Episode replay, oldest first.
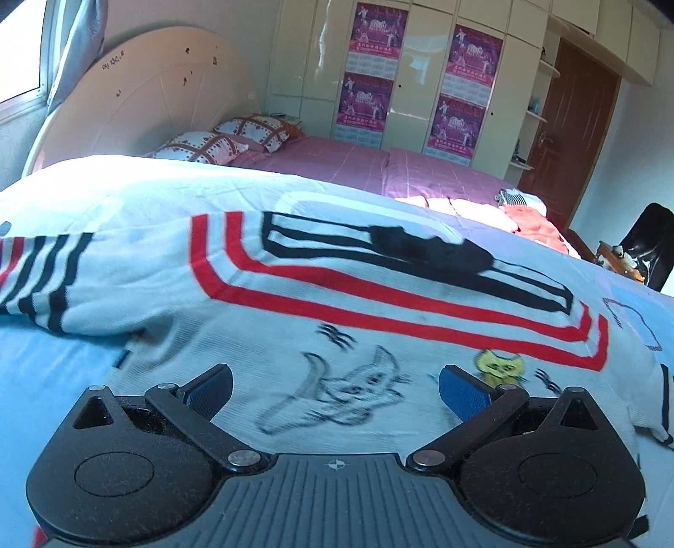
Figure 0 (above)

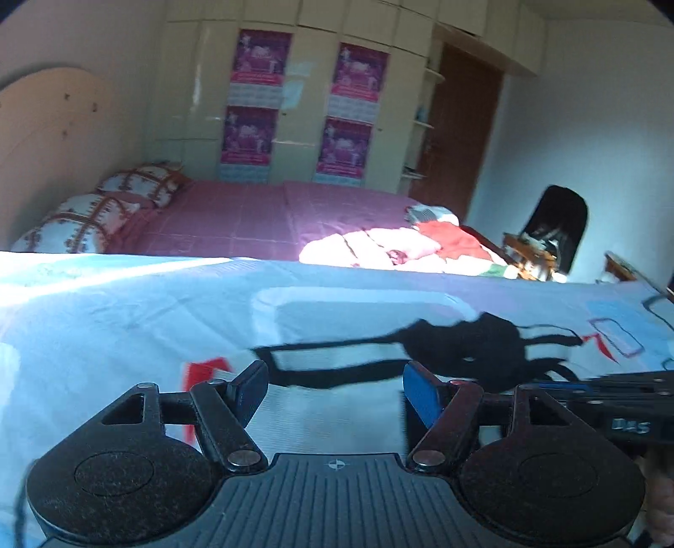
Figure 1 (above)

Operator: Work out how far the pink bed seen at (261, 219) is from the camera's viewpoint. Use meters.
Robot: approx. 1.28 meters
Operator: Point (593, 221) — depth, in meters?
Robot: approx. 2.00 meters
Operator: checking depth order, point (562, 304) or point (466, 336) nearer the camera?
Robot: point (466, 336)
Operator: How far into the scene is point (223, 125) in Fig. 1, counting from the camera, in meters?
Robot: approx. 2.00 meters
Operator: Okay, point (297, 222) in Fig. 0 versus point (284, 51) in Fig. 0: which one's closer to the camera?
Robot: point (297, 222) in Fig. 0
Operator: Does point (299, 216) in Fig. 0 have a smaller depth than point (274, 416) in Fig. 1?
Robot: no
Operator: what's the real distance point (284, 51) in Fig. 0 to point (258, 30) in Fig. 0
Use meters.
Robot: approx. 0.38 meters
